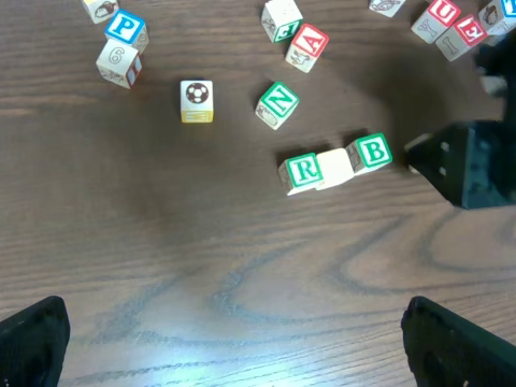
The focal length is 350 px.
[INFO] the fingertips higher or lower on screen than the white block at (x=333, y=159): lower
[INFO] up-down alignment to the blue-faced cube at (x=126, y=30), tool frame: up 6.6 centimeters
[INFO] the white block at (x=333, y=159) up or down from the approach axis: down
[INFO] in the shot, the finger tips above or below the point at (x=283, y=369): above
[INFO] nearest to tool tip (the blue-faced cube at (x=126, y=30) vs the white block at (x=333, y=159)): the white block
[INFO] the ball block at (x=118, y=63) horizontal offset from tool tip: left 10.6 centimeters
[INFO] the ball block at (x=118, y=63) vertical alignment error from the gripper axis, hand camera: up 3.8 centimeters
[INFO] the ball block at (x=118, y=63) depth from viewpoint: 32.3 centimeters
